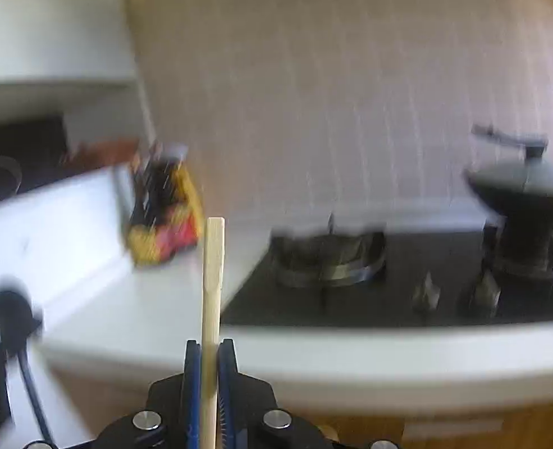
What's the extra depth of the spoon seen at (14, 315) beyond the pale wooden chopstick seen at (211, 298)? 39 mm
In this picture, how far from the camera is the surface at (147, 264)? 789 mm
Range to the surface at (232, 315)? 510 mm
Estimate the distance from the camera to the surface at (256, 220). 979 mm
Next, the distance between the pale wooden chopstick seen at (211, 298) and the spoon seen at (14, 315). 142 mm
